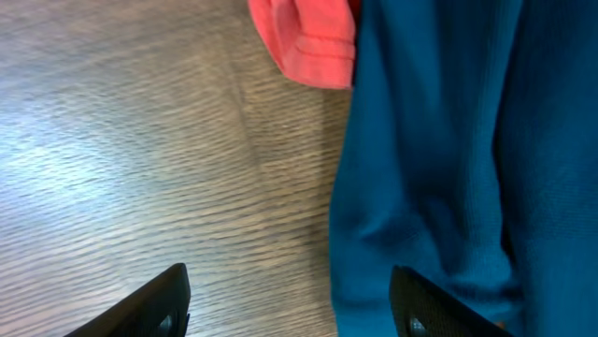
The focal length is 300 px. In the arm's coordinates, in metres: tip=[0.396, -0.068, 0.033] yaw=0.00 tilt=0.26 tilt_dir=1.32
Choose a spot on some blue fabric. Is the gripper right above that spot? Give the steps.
Blue fabric: at (468, 169)
Spot straight below the gripper: (289, 228)
Error right in the picture ≈ 0.065 m
Error up in the picture ≈ 0.031 m
Picture right, in the arm's axes = (cos(yaw), sin(yaw)) = (cos(0.00), sin(0.00)) = (1.000, 0.000)
Picture up, in the arm's axes = (-sin(yaw), cos(yaw)) = (0.000, 1.000)
Move = error right × picture right + error up × picture up = 0.065 × (1.000, 0.000) + 0.031 × (0.000, 1.000) = (0.065, 0.031) m
New position = tip + move = (0.396, -0.068) + (0.065, 0.031) = (0.461, -0.037) m
Distance to move = √(0.065² + 0.031²) = 0.072 m
Lined up (within 0.02 m)? 0.072 ≥ 0.02, so no
